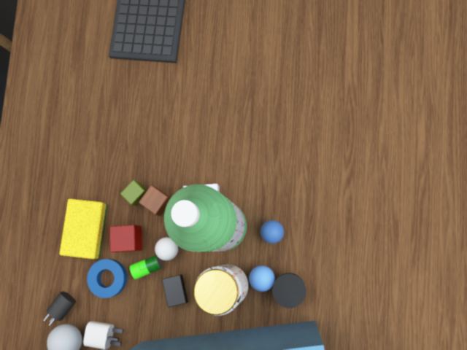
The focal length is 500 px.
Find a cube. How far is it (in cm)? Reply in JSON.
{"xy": [125, 238], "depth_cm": 84.7}
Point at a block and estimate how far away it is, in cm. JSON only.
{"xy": [155, 200], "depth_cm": 85.8}
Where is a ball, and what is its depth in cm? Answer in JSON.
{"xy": [261, 278], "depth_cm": 81.2}
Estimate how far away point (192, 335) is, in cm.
84.9
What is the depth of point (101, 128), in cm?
92.9
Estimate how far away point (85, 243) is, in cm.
87.1
